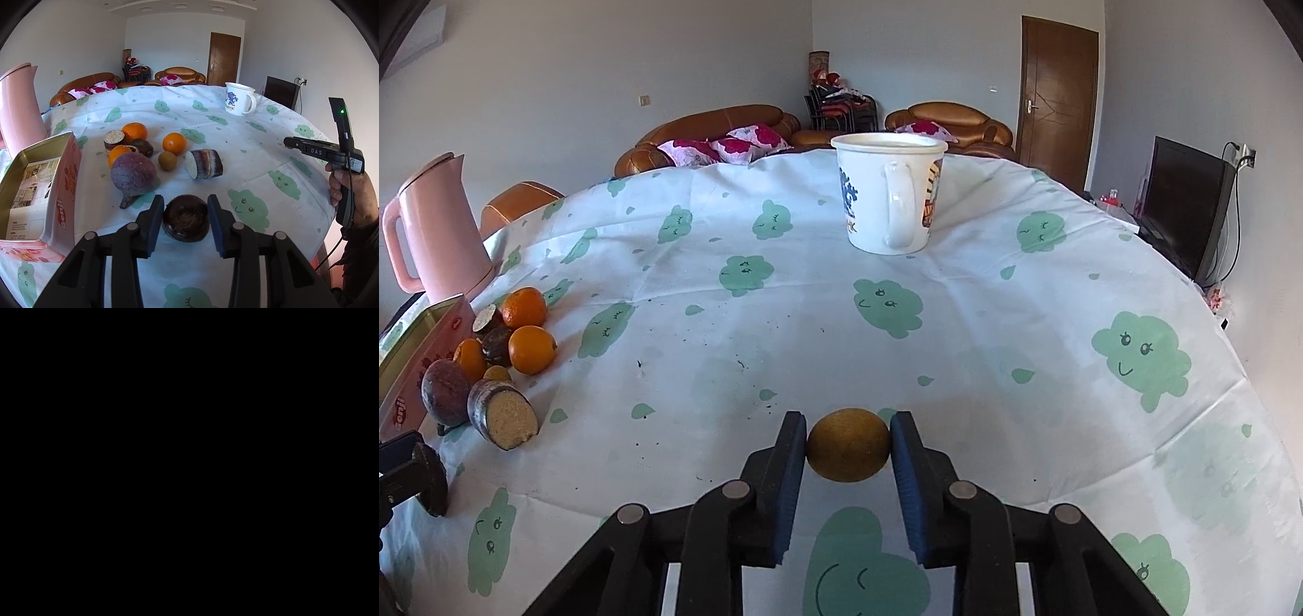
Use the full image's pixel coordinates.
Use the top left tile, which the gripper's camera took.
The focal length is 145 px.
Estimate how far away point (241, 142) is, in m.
0.278
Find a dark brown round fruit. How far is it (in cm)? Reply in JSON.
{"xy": [186, 220], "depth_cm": 10.5}
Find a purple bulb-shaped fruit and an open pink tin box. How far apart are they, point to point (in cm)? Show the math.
Purple bulb-shaped fruit: pixel (133, 174), depth ≈ 13.4 cm
Open pink tin box: pixel (63, 189), depth ≈ 12.0 cm
Gap across the image ≈ 9.1 cm
Depth gap = 13.4 - 12.0 = 1.4 cm
Straight-line distance = √(gap across the image² + depth gap²) = √(9.1² + 1.4²) = 9.2 cm
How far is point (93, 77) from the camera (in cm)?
219.6
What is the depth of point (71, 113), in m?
0.311
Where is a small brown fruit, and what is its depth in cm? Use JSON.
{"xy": [167, 161], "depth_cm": 19.0}
